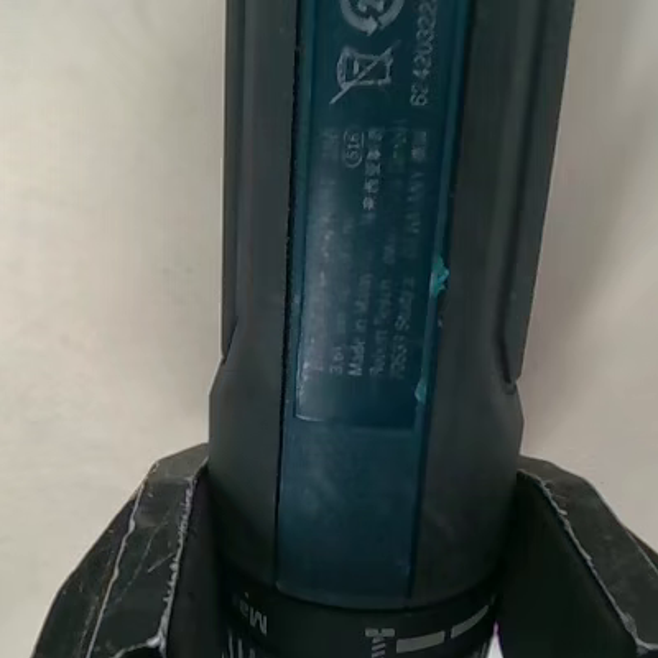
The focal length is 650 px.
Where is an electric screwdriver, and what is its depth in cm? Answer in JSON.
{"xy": [392, 124], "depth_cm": 6.0}
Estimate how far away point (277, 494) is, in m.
0.071
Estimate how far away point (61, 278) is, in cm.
10.2
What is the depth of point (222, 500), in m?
0.077
